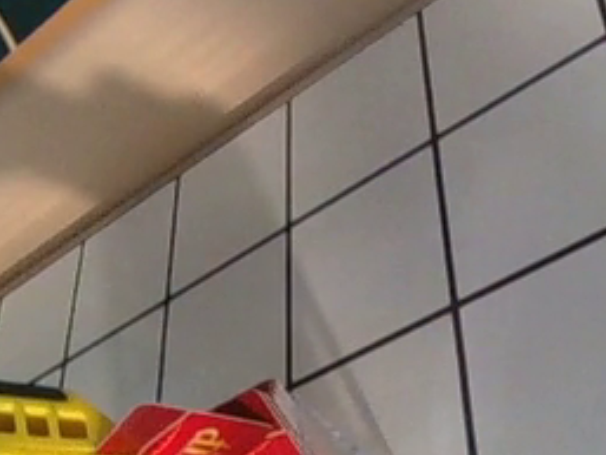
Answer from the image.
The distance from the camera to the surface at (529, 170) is 16 inches.
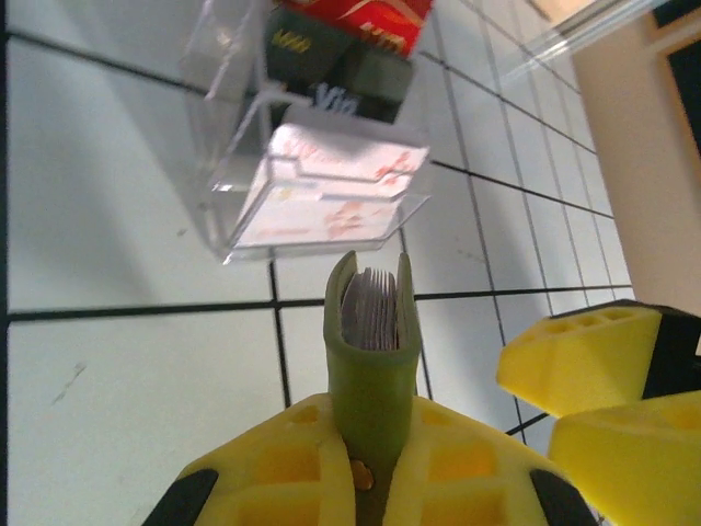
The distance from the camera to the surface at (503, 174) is 16 inches.
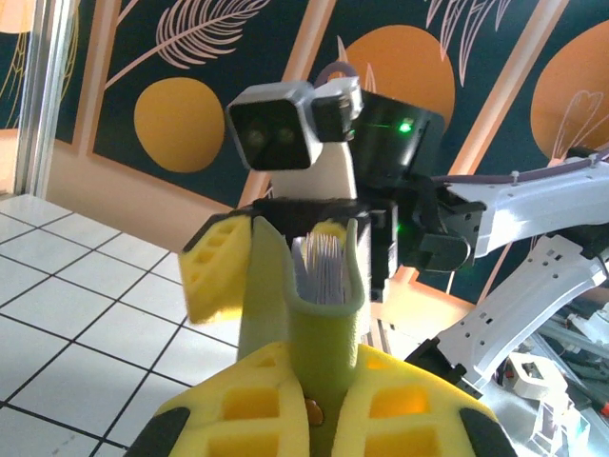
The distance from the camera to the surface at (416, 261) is 12 inches.
